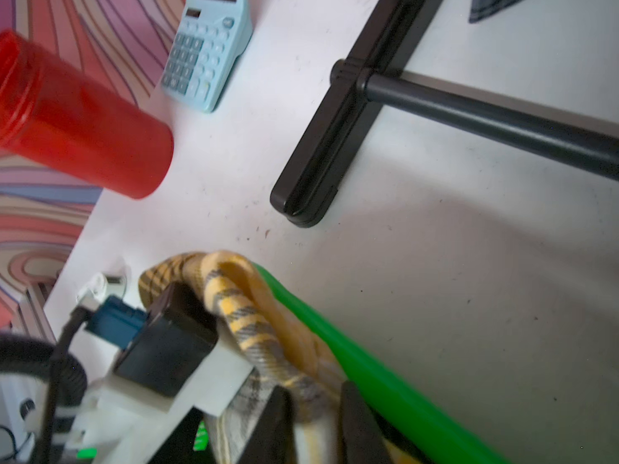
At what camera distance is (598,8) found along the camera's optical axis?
18.3cm

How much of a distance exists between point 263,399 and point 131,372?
5.2 centimetres

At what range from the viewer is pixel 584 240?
161mm

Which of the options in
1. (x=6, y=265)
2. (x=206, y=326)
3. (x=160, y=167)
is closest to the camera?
(x=206, y=326)

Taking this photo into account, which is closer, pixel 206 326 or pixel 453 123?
pixel 206 326

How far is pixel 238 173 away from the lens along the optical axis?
305 mm

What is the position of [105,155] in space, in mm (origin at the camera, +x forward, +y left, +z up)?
(313, 220, 77)

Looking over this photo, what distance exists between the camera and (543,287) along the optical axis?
0.165 metres

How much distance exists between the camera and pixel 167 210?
349mm

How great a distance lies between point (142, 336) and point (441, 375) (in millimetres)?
173

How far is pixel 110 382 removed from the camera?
10.8 centimetres

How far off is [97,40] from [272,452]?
0.538m

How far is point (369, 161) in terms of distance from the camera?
0.779 ft

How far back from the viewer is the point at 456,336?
18.0cm

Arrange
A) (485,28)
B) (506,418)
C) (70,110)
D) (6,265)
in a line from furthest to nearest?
(6,265) → (70,110) → (485,28) → (506,418)

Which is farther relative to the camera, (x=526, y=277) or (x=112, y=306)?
(x=526, y=277)

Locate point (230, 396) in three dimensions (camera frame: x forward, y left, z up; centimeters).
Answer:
(11.4, 3.2, -6.2)

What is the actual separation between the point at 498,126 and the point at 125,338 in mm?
225

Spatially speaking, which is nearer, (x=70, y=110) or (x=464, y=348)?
(x=464, y=348)

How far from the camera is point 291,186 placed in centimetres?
22.5

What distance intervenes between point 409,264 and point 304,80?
0.203 m

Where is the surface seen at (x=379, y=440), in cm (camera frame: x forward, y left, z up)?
(6.3, -1.6, -4.5)
